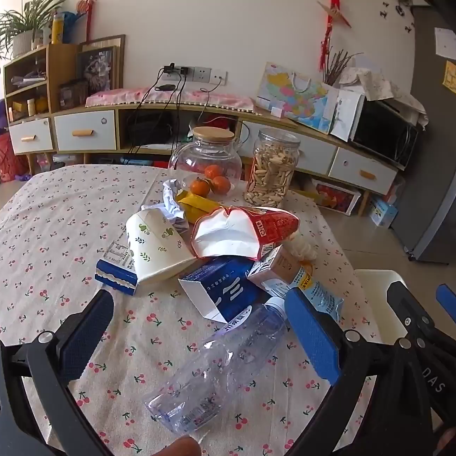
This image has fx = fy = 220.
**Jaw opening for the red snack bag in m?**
0.054 meters

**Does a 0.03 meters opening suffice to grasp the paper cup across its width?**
no

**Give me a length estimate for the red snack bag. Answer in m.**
0.120 meters

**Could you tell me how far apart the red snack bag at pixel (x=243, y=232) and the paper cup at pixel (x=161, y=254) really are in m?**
0.095 meters

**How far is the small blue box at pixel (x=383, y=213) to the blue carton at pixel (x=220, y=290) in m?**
1.395 meters

